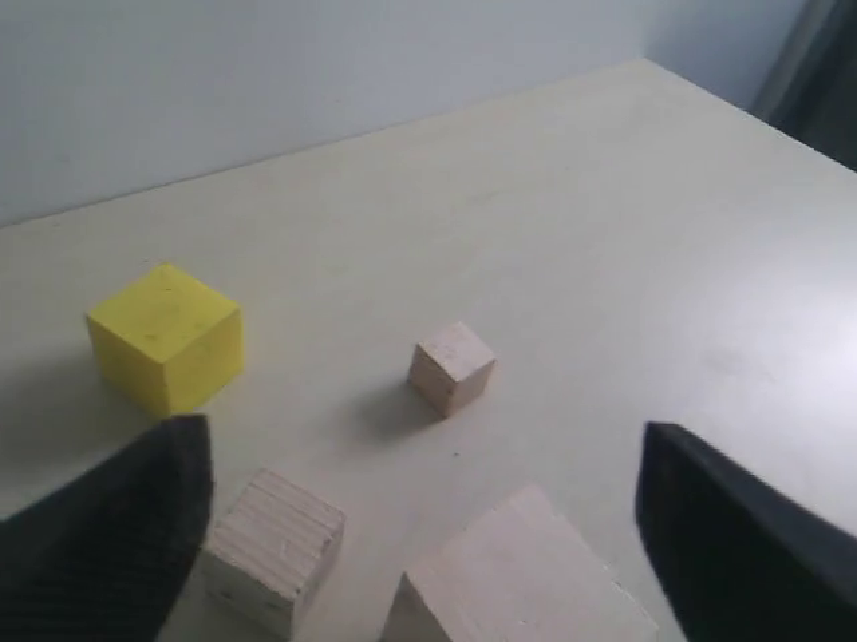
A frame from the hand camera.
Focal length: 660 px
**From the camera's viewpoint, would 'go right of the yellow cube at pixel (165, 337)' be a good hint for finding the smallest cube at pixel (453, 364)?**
yes

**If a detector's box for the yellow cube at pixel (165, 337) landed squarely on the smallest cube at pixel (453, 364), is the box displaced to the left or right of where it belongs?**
right

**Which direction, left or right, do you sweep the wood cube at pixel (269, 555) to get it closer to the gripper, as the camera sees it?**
right

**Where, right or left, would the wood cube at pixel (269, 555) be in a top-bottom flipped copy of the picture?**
left

